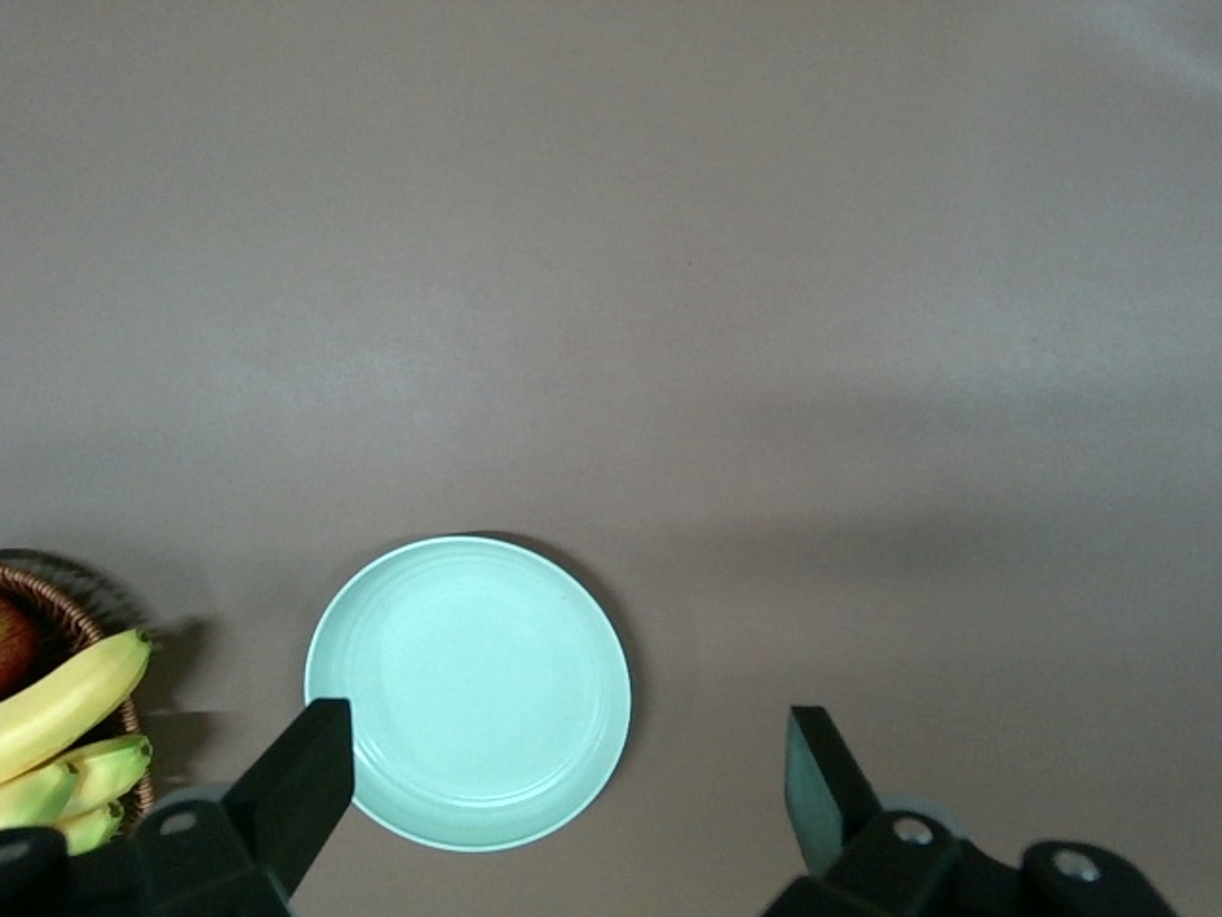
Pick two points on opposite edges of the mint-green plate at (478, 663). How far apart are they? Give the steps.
Physical span ≈ 19.6 cm
Edges: (404, 548), (540, 835)
Span in pixels = sqrt((540 - 404)^2 + (835 - 548)^2) = 318 px
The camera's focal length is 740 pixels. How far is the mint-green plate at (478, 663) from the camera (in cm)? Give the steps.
Distance = focal length * physical span / span in pixels = 740 * 19.6 / 318 = 45.6 cm
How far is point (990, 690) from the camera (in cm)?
46.1
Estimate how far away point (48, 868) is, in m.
0.095
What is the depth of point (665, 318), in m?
0.444
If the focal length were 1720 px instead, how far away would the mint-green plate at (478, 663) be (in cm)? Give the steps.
Distance = focal length * physical span / span in pixels = 1720 * 19.6 / 318 = 106.0 cm
